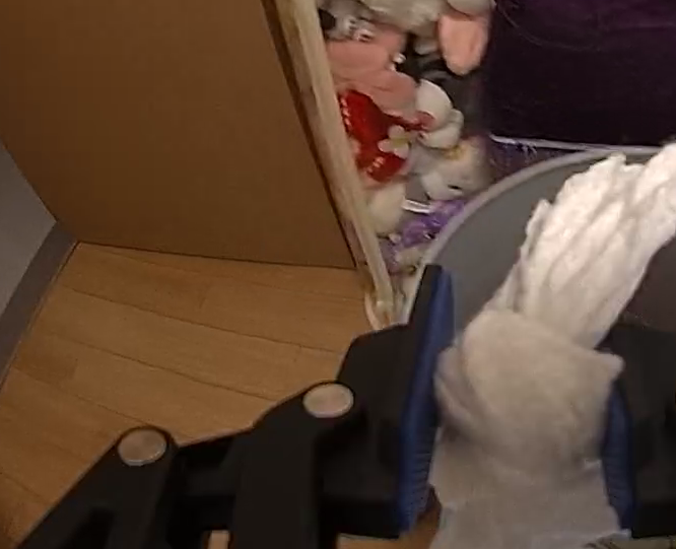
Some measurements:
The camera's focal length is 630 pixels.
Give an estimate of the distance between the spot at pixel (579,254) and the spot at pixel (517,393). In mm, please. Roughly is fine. The distance is about 24 mm.
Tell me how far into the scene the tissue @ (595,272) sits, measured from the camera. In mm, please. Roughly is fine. Close to 91 mm.
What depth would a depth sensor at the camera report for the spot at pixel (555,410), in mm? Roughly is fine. I'd estimate 87 mm.
